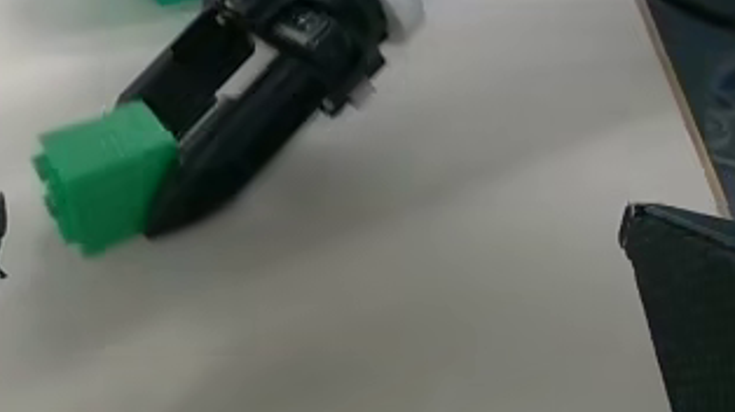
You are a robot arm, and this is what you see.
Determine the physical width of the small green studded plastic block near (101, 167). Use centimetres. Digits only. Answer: 4.3
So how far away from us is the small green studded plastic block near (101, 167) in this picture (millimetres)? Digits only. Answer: 287
